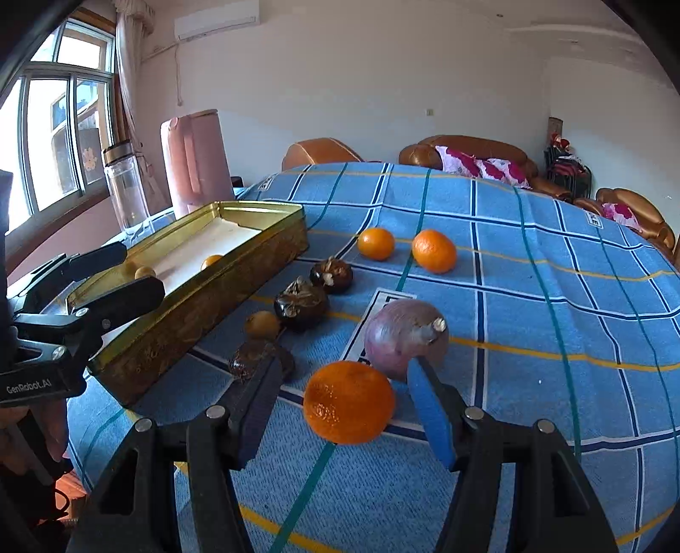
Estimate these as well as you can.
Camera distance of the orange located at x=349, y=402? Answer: about 11.1 centimetres
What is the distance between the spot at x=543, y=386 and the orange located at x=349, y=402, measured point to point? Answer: about 13.9 centimetres
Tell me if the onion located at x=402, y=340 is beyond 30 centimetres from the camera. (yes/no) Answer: no
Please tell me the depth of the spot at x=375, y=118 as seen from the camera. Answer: about 218.9 centimetres
